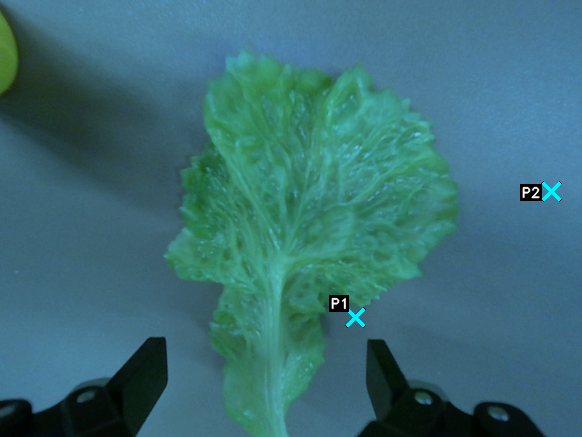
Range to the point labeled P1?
Close to 17.8 centimetres.

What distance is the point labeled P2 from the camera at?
Maybe 15.0 centimetres.

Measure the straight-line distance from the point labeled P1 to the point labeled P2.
My estimate is 10.5 centimetres.

